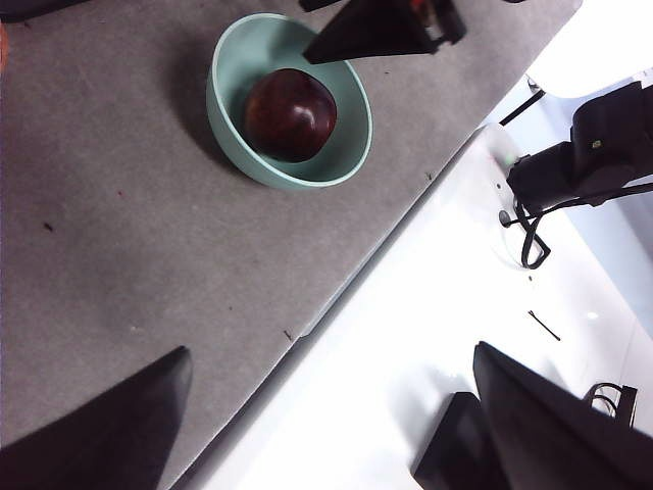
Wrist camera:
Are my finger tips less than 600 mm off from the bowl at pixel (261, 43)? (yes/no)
Yes
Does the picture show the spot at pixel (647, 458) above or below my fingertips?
Below
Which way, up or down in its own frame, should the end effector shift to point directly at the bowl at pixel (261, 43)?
Up
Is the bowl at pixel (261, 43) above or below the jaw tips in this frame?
Above
